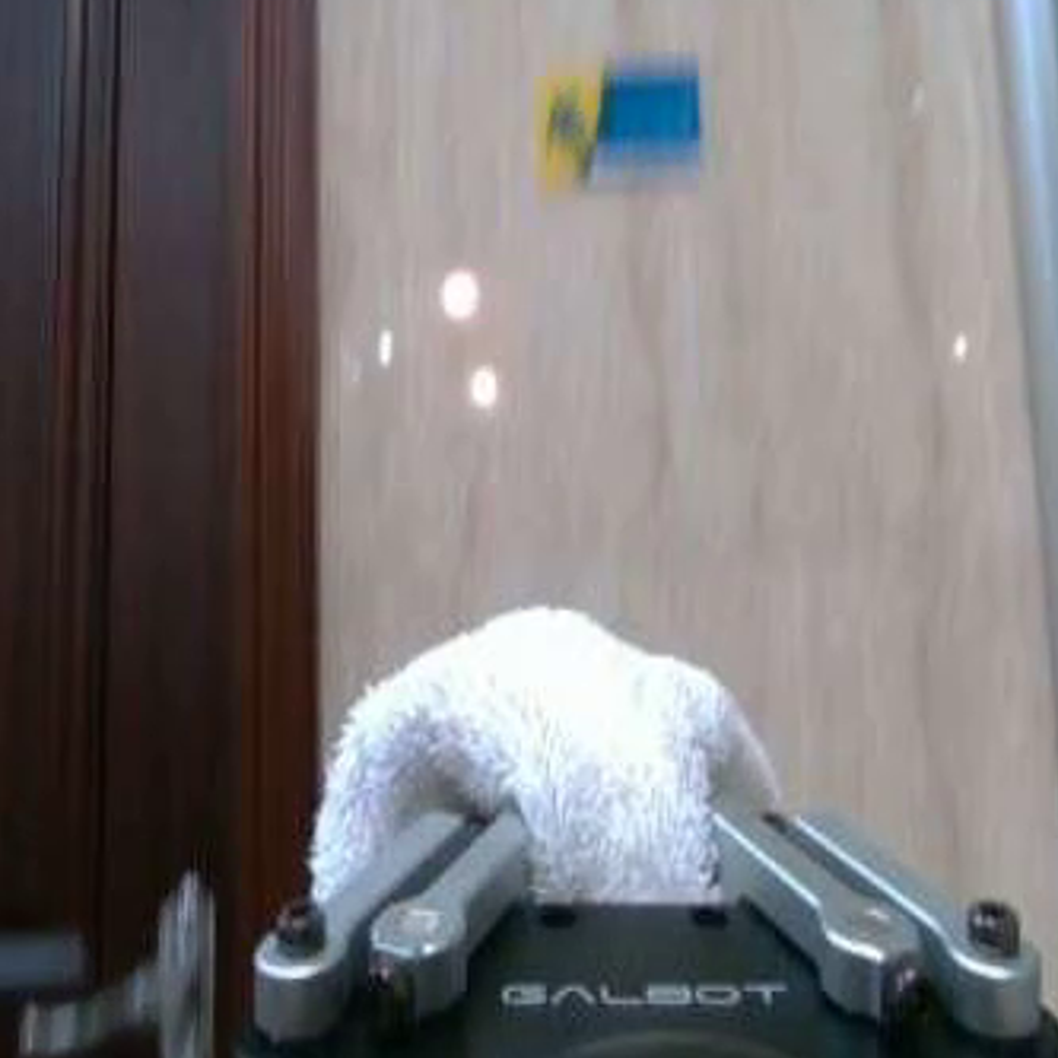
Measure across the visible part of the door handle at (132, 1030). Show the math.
Real size ≈ 13.7 cm
Edges: (20, 1029), (211, 1032)
Apparent size = √((211 - 20)² + (1032 - 1029)²) = 191 px
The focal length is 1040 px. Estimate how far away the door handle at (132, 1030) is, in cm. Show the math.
Depth = focal length × real size / apparent size = 1040 × 13.7 / 191 = 74.6 cm
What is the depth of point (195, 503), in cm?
78.9
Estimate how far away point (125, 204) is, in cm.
82.0
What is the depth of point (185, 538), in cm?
78.5
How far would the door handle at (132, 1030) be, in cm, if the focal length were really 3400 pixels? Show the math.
Depth = focal length × real size / apparent size = 3400 × 13.7 / 191 = 243.9 cm
